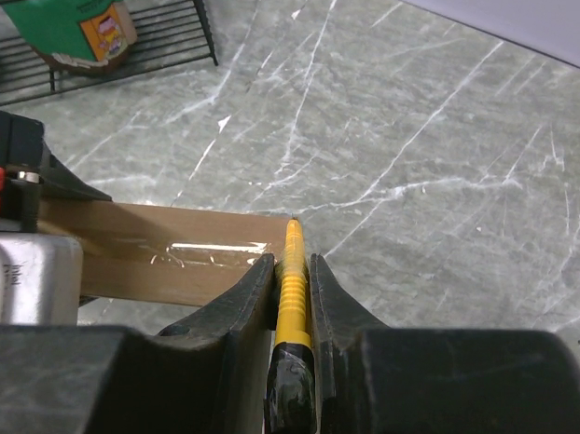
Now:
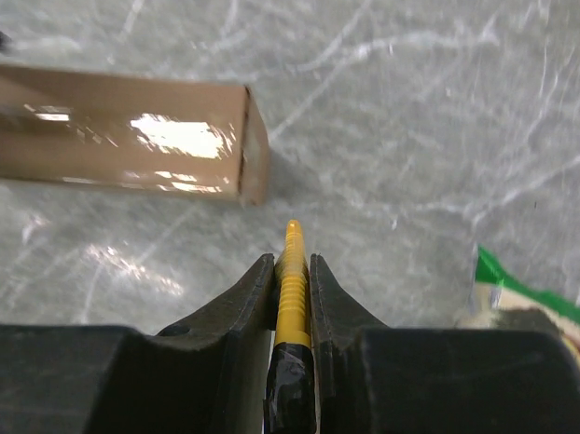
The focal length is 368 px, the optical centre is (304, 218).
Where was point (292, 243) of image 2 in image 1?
moved
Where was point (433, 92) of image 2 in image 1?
[464, 229]
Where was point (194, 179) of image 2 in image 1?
hidden
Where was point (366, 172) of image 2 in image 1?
[405, 302]
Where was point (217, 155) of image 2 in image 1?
hidden
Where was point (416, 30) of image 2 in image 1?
[445, 174]
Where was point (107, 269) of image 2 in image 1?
hidden
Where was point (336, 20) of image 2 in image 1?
[374, 165]
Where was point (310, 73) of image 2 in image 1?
[352, 209]
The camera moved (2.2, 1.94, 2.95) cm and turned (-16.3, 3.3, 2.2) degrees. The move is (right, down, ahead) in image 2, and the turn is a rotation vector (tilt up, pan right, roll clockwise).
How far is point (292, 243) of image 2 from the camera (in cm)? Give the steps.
Match in image 1: it moved, so can't triangulate
Estimated depth ≈ 16.5 cm
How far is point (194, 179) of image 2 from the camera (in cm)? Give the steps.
Match in image 1: hidden, so can't triangulate
Estimated depth ≈ 19.6 cm
